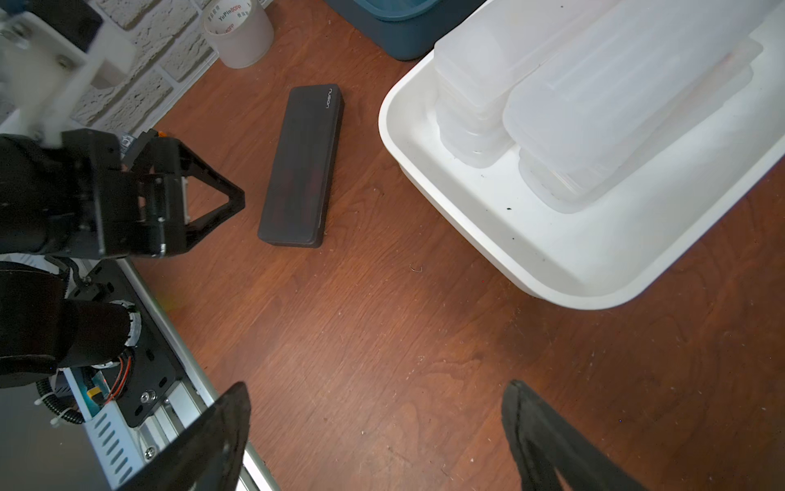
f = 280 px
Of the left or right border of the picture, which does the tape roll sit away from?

right

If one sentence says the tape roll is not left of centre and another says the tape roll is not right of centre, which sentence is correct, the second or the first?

the second

